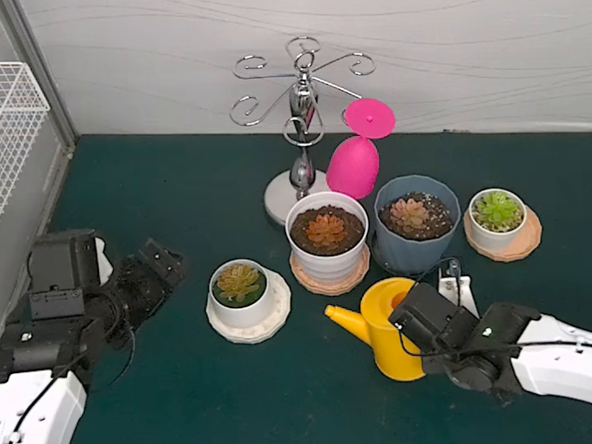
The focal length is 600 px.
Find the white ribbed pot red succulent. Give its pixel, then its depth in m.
(327, 230), 0.958 m
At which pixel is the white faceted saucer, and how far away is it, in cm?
(279, 310), 98.3 cm
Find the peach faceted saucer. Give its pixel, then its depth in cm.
(530, 236), 107.9 cm
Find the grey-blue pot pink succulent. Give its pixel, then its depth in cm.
(414, 217), 98.0 cm
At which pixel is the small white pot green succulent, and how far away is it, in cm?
(496, 214), 98.3 cm
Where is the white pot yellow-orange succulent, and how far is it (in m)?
(241, 290), 0.921 m
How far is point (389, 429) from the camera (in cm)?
86.6
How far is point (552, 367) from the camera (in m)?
0.554
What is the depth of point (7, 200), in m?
0.720
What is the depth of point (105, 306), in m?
0.640
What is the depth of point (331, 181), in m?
1.000
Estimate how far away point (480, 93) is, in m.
1.206
